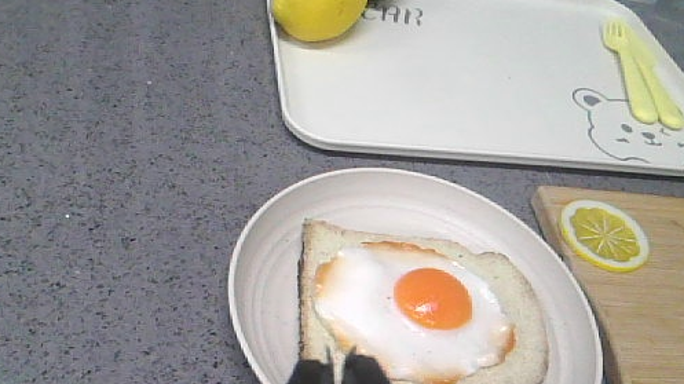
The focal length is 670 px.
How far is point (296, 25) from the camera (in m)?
0.507
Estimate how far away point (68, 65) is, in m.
0.455
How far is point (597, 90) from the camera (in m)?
0.584
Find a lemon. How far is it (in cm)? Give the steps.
Pixel: (599, 230)
Edges: (561, 213), (647, 256)
Span in the image = sqrt((647 - 561)**2 + (256 - 213)**2) = 96 px
True span ~ 5.9 cm
Distance from the camera = focal length * true span / span in the image = 670 * 5.9 / 96 = 41.2 cm
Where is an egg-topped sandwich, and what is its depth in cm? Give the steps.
Pixel: (442, 313)
Edges: (301, 302), (547, 341)
Span in the image = sqrt((547 - 301)**2 + (341 - 302)**2) = 249 px
True span ~ 13.3 cm
Distance from the camera = focal length * true span / span in the image = 670 * 13.3 / 249 = 35.8 cm
